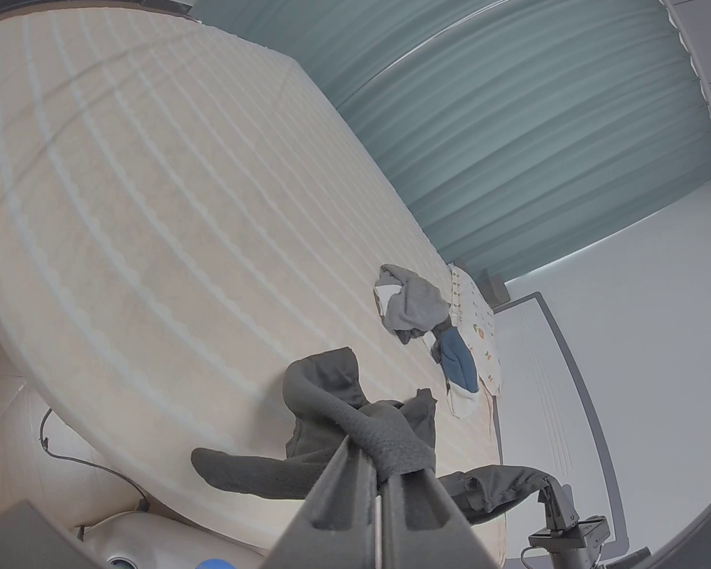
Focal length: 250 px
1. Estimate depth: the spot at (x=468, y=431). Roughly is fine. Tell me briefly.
Seen from the camera, the spot at (x=468, y=431) lies at a depth of 73 cm.
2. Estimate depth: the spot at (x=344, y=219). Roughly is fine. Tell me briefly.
Seen from the camera, the spot at (x=344, y=219) lies at a depth of 71 cm.
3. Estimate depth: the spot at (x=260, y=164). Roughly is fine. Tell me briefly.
Seen from the camera, the spot at (x=260, y=164) lies at a depth of 51 cm.
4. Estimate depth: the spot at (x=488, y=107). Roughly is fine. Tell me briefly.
Seen from the camera, the spot at (x=488, y=107) lies at a depth of 120 cm.
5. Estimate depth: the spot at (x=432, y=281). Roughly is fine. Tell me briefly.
Seen from the camera, the spot at (x=432, y=281) lies at a depth of 111 cm.
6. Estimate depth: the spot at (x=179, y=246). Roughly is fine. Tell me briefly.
Seen from the camera, the spot at (x=179, y=246) lies at a depth of 30 cm.
